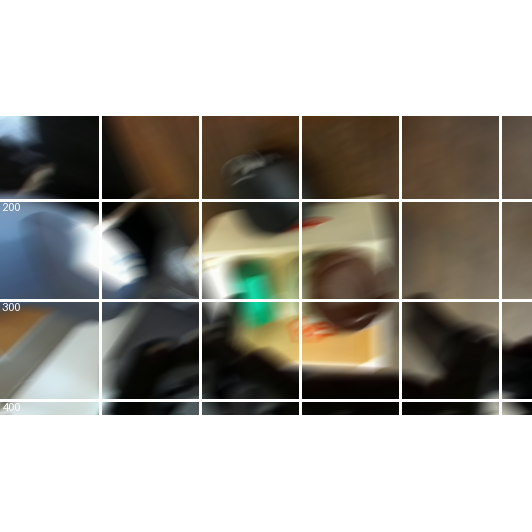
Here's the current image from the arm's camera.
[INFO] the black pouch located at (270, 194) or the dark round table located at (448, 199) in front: black pouch
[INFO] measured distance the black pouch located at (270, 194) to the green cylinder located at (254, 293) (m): 0.11
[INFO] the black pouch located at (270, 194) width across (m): 0.05
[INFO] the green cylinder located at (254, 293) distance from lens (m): 0.28
